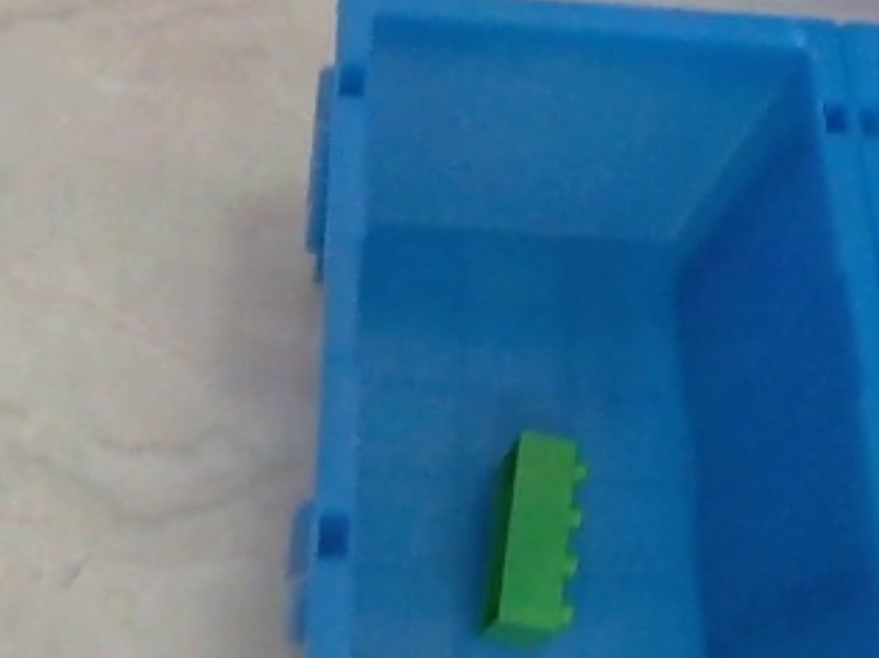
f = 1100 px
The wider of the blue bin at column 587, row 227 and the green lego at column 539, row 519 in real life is the blue bin.
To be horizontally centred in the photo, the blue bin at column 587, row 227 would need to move left.
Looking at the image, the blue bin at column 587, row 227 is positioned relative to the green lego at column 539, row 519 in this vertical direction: up.
